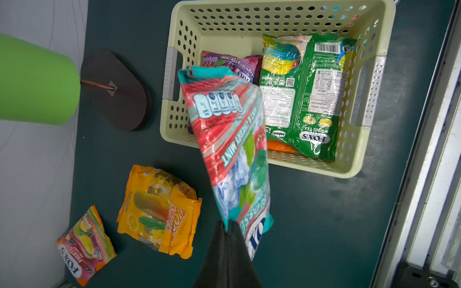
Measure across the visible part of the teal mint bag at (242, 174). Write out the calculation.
True size ≈ 12.2 cm
Edges: (215, 67), (260, 240)
Apparent size = √((260 − 215)² + (240 − 67)²) = 179 px
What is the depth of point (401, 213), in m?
0.258
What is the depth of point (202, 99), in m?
0.078
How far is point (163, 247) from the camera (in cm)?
32.6
